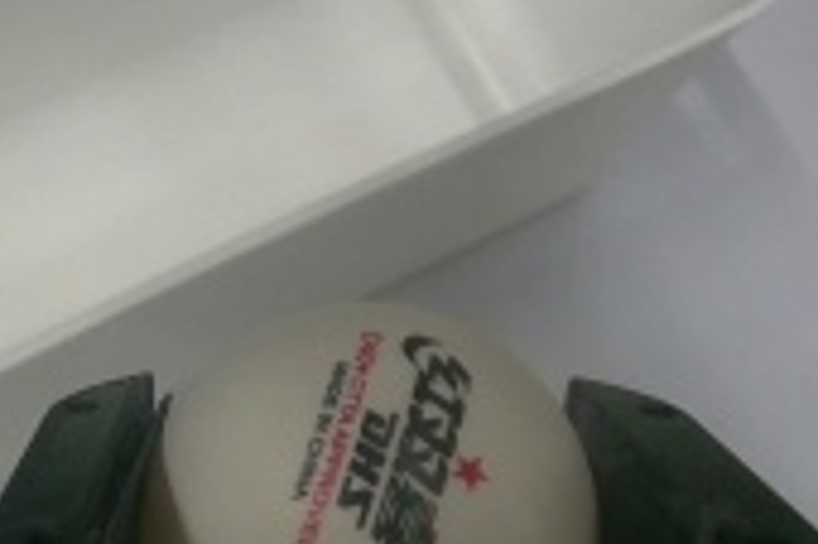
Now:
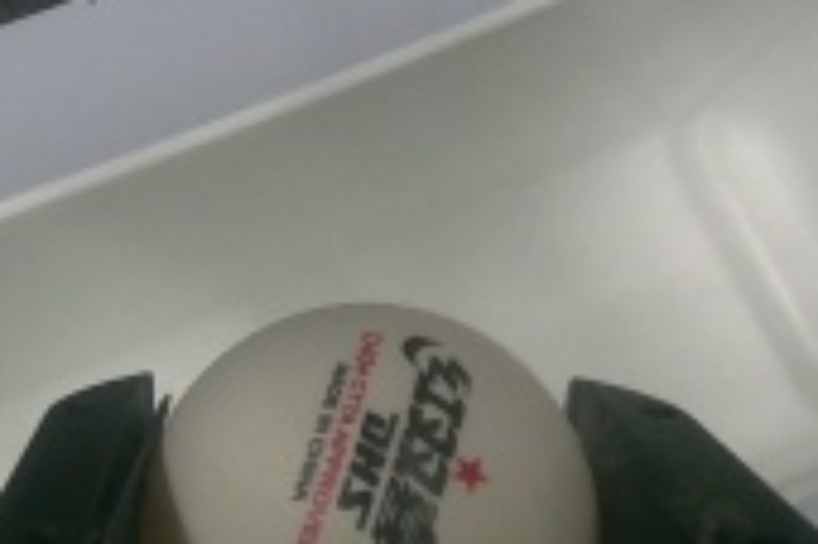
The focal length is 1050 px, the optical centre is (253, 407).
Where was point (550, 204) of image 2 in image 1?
[287, 24]
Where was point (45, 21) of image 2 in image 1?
out of view
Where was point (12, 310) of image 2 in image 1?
out of view
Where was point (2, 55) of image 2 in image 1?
out of view
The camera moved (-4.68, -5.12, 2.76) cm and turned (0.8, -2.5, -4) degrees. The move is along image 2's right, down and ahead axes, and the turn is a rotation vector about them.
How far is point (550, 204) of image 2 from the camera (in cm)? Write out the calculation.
In image 1: (287, 24)
Lens distortion: small
Without the rotation = (287, 24) rotated by (-0.8, 2.5, 4) degrees = (359, 44)
Parallax in x = 359 - 550 = -191 px
Pixels from centre = 359 - 253 = 106 px
Depth = (focal length * move right - pixels from centre * move ahead) / parallax = (1050 * (-4.68) - 106 * 2.76) / (-191) = (-4914 - 292.56) / (-191) = -5206.56 / (-191) = 27.3 cm
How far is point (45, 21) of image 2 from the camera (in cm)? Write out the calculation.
In image 1: out of view, so can't triangulate
Depth: about 29.1 cm
